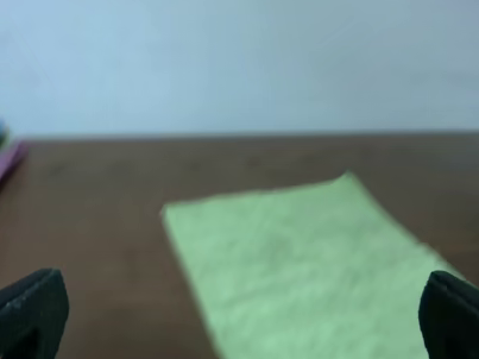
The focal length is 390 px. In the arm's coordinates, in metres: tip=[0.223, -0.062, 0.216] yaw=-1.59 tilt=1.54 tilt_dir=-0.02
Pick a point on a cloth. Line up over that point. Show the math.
Cloth: at (307, 270)
Where the gripper would land: below the picture
Gap right in the picture: about 0.110 m
Gap up in the picture: about 0.252 m
Picture right, in the arm's axes = (cos(yaw), sin(yaw)) = (cos(-1.59), sin(-1.59)) = (-0.019, -1.000)
Picture up, in the arm's axes = (-sin(yaw), cos(yaw)) = (1.000, -0.019)
Move = gap right * picture right + gap up * picture up = 0.110 * (-0.019, -1.000) + 0.252 * (1.000, -0.019) = (0.250, -0.115) m
New position = tip + move = (0.223, -0.062) + (0.250, -0.115) = (0.473, -0.177) m
Length of the move = sqrt(0.250^2 + (-0.115)^2) = 0.275 m
Already lined up (within 0.02 m)? 0.275 >= 0.02, so no
